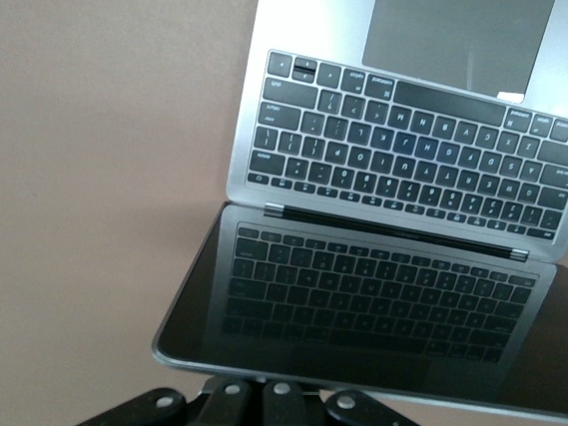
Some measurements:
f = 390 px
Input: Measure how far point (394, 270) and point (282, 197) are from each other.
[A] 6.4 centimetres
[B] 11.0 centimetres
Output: B
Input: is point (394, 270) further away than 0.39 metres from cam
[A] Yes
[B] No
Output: B
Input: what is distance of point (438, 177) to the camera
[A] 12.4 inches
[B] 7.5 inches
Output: A
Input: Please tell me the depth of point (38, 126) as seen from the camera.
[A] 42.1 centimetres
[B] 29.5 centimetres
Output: B
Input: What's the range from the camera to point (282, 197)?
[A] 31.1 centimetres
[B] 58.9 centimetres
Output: A
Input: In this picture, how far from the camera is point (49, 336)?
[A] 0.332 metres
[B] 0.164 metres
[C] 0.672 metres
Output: A
